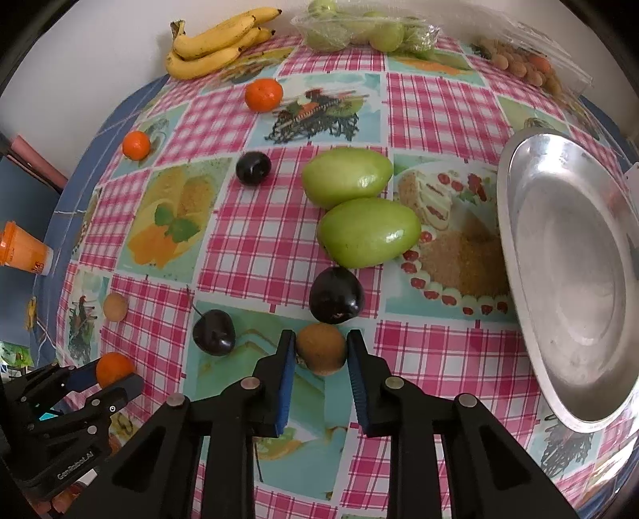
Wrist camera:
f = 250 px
Suppose the image is a map with north at the bottom. Is the small brown fruit located at [320, 345] north of the small orange located at [262, 96]? Answer: yes
If a point cloud filter discards everything beyond a cutoff distance, which of the small brown fruit located at [320, 345] or the small orange located at [262, 96] could survive while the other is cut? Answer: the small brown fruit
First claim: the small brown fruit located at [320, 345] is not nearer the camera than the small orange located at [262, 96]. Second claim: the small orange located at [262, 96] is not nearer the camera than the small brown fruit located at [320, 345]. Which is mistaken, the first claim or the second claim? Answer: the first claim
